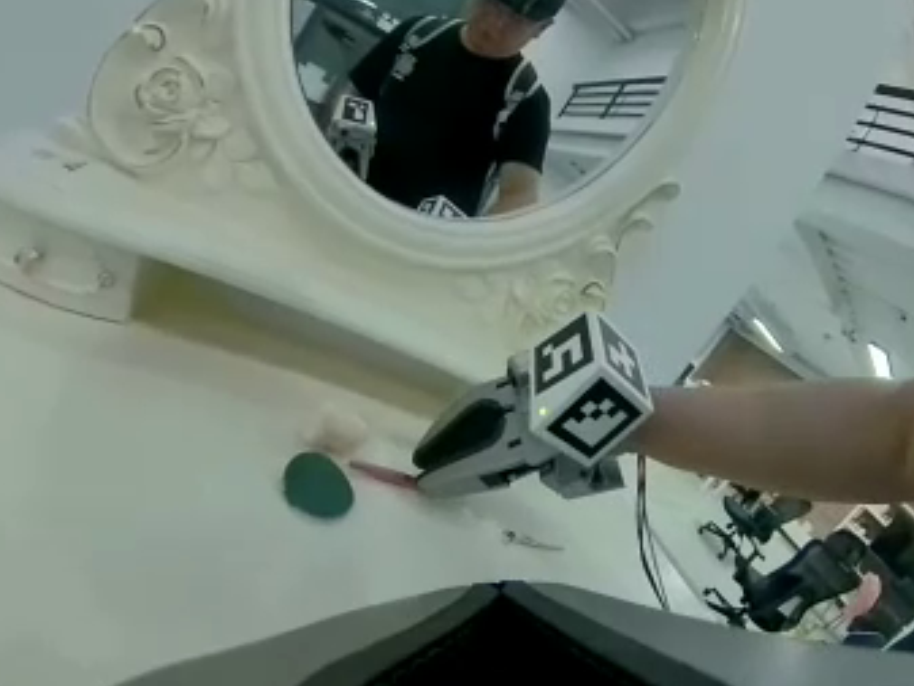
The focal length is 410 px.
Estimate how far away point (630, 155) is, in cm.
47.8
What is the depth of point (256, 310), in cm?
40.6
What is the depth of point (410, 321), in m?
0.472
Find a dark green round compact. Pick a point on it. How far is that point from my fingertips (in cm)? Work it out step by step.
Where the fingertips would meet: pixel (512, 582), depth ≈ 11.0 cm
Dark green round compact: pixel (315, 486), depth ≈ 28.8 cm
Forward = object depth − fingertip depth = 28.8 − 11.0 = 17.8 cm
Right of the fingertips ≈ -13.3 cm
Down from the fingertips ≈ 1.6 cm
Total distance = √(forward² + right² + down²) = √(17.8² + (-13.3)² + 1.6²) = 22.3 cm
